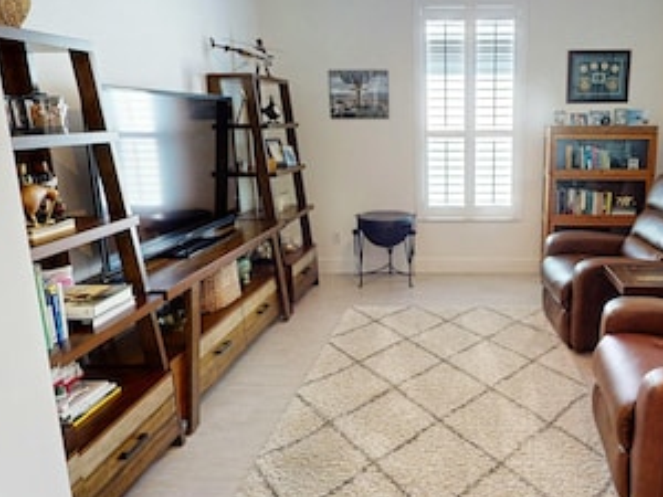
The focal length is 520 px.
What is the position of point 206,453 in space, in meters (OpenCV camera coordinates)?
(-0.49, 0.89, 2.53)

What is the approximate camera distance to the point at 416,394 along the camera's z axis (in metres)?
2.75

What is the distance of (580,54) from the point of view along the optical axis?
395cm

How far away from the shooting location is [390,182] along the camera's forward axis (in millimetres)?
4667

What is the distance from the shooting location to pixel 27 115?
1965mm

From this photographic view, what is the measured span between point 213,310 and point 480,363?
1.55 metres

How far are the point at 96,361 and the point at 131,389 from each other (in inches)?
13.7

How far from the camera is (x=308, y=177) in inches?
192

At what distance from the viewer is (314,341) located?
140 inches

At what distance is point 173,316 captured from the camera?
2.84 meters

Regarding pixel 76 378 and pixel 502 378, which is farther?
pixel 502 378

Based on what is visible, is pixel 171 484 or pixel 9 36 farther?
pixel 171 484

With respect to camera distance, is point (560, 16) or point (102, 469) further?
point (560, 16)

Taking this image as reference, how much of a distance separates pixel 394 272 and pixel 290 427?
241 centimetres

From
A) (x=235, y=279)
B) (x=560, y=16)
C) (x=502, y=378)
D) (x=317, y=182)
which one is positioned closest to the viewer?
(x=502, y=378)

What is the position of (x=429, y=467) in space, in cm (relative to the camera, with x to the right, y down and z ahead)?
(44, 92, 219)

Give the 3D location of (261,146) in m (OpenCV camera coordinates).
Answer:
(-0.41, -0.70, 3.68)

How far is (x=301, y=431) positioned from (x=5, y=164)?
6.05ft

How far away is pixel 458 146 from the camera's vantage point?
4439 mm

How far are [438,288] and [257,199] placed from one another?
163cm

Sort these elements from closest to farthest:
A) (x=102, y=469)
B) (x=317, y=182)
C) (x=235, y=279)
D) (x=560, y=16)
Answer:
(x=102, y=469), (x=235, y=279), (x=560, y=16), (x=317, y=182)

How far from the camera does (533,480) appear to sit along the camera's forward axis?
201 cm

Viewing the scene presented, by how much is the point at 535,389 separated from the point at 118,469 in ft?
6.17
